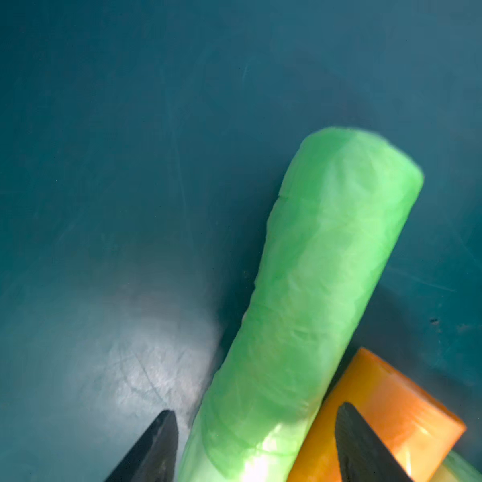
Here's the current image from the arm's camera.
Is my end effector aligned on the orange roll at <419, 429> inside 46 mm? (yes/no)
no

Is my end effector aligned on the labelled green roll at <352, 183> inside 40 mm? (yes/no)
no

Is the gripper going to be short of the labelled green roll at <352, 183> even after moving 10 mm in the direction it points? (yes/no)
yes

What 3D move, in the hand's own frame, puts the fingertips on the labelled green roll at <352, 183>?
right 32 mm, up 69 mm and forward 24 mm

